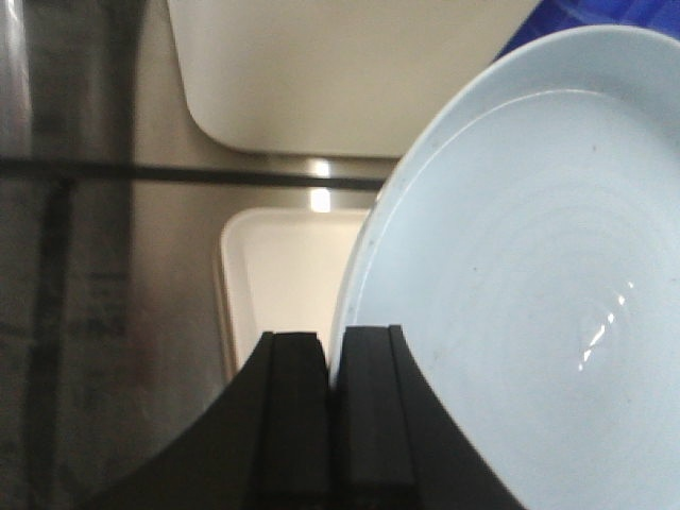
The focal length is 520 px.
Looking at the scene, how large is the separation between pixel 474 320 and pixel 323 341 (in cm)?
21.3

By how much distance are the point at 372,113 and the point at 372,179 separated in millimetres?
68

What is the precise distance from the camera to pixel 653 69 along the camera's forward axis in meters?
0.153

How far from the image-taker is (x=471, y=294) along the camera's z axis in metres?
0.148

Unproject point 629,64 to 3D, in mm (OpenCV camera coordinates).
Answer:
(86, -49, 152)

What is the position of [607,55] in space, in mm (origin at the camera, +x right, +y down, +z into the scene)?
(77, -50, 147)

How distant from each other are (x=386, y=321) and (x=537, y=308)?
2.00 inches

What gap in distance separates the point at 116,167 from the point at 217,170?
0.072m

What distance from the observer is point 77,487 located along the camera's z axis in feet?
0.844

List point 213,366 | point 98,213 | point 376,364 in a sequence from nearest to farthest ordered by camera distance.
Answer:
point 376,364 → point 213,366 → point 98,213

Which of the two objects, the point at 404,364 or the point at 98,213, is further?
the point at 98,213

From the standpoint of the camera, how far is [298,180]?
427 millimetres

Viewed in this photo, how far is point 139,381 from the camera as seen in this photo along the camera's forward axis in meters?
0.295

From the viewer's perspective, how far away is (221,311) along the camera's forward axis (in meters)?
0.336

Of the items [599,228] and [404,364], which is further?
[599,228]

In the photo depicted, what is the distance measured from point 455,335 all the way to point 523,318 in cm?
2.4

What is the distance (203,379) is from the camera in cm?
30.8

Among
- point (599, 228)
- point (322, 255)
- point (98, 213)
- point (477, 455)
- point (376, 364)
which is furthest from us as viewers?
point (322, 255)

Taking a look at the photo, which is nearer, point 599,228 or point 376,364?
point 376,364

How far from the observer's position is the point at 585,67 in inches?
5.90

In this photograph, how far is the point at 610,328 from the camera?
167mm

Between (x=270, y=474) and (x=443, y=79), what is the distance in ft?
1.220

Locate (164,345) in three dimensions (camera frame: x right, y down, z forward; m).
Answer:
(-0.098, 0.067, 0.312)
